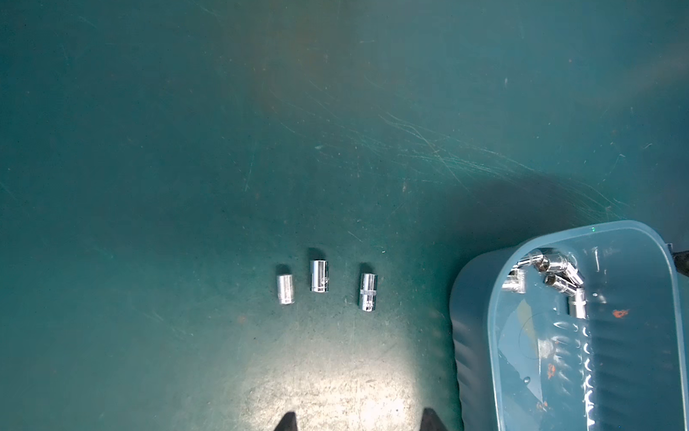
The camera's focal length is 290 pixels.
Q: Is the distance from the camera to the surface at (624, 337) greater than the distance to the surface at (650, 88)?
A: no
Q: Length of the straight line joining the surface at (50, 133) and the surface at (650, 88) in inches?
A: approx. 19.2 in
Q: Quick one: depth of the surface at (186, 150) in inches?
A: approx. 7.6 in
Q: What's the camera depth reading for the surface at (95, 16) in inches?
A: approx. 7.5 in
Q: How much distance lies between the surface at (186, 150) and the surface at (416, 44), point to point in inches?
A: approx. 7.2 in
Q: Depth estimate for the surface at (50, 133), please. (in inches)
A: approx. 7.1 in
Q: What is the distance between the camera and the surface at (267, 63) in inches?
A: approx. 8.2 in
